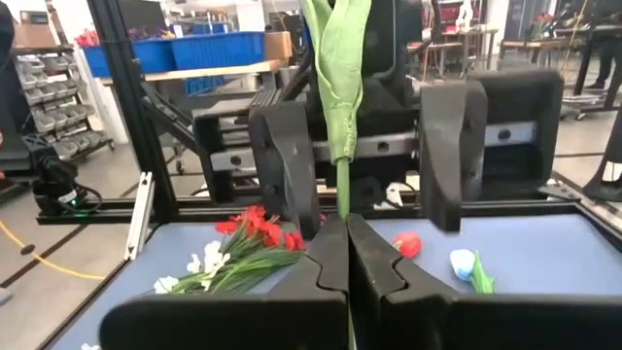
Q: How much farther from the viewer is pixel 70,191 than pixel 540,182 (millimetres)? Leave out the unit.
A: 474
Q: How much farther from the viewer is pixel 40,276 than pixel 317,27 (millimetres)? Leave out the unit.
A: 1579
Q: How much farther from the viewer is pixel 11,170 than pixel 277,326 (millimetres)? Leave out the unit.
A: 529
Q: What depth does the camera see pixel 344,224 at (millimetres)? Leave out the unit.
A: 96
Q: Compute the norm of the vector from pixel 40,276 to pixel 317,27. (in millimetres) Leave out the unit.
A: 2268
